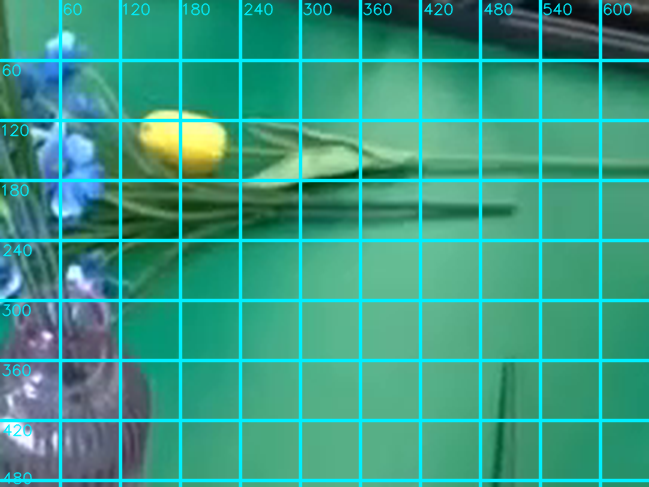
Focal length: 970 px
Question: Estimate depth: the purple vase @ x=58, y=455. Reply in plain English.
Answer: About 0.295 m.

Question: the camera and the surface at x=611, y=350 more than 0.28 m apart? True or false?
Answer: true

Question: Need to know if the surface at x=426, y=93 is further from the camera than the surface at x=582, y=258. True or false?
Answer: true

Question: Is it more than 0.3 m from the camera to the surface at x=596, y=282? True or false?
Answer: true

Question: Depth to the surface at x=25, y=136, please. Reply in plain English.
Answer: It's about 0.257 m away.

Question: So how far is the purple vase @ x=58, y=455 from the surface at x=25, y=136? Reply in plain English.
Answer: Best guess: 0.104 m.

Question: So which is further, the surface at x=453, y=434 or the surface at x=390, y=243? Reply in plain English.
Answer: It would be the surface at x=390, y=243.

